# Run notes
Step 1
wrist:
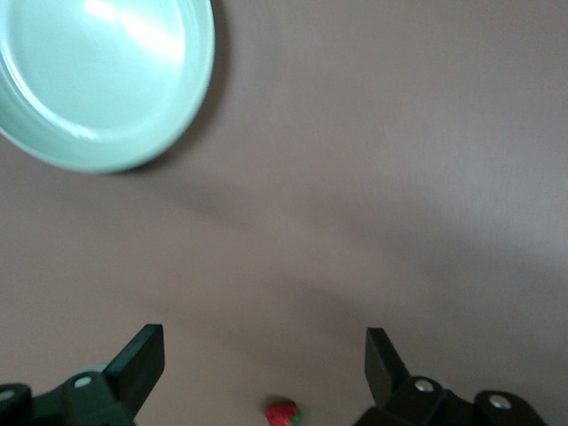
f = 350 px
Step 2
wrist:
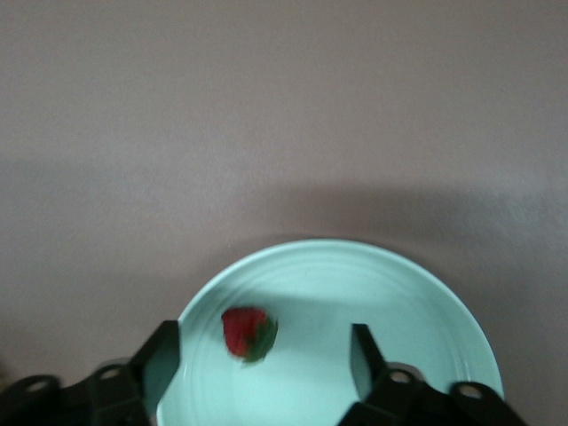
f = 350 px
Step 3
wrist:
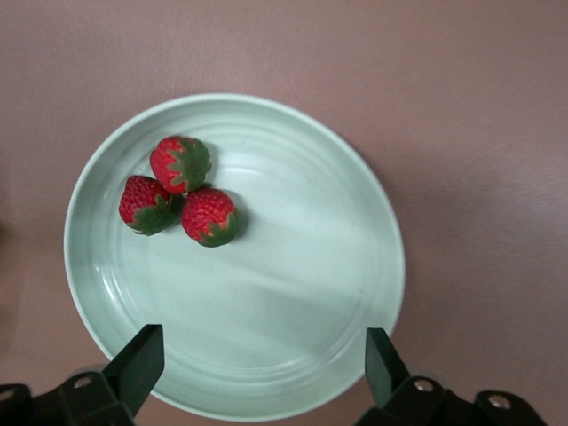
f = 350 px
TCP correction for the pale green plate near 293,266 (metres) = right: 0.014 and up: 0.027
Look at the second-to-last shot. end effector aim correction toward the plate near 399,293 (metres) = right: 0.078 and up: 0.012
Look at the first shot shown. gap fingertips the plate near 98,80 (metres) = 0.244
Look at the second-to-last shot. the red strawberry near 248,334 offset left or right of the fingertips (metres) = left: 0.012
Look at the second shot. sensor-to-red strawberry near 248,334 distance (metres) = 0.199
